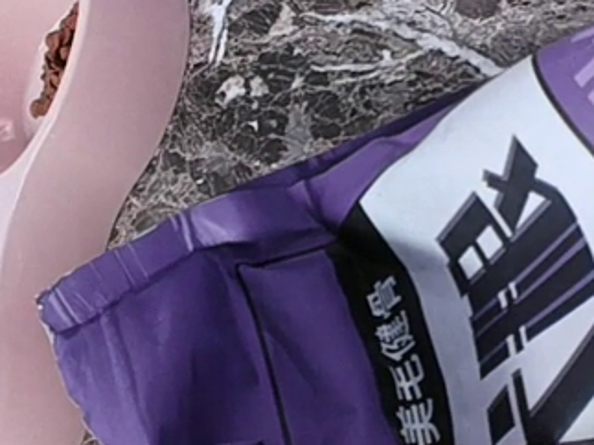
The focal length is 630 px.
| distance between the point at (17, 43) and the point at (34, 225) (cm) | 13 |
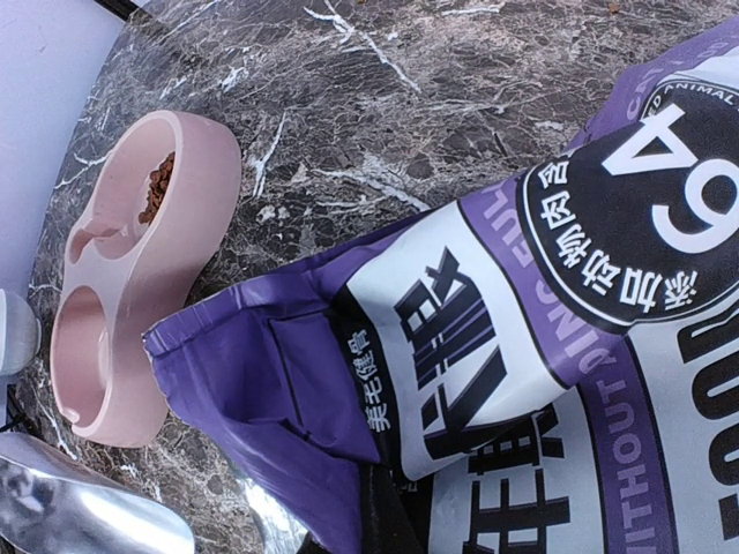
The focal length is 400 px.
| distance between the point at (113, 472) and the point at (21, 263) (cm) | 41 |
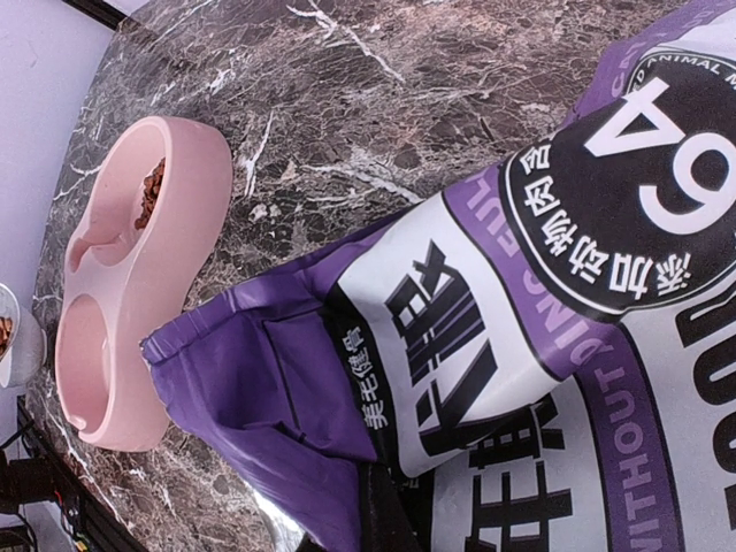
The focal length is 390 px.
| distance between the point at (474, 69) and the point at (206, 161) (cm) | 20 |
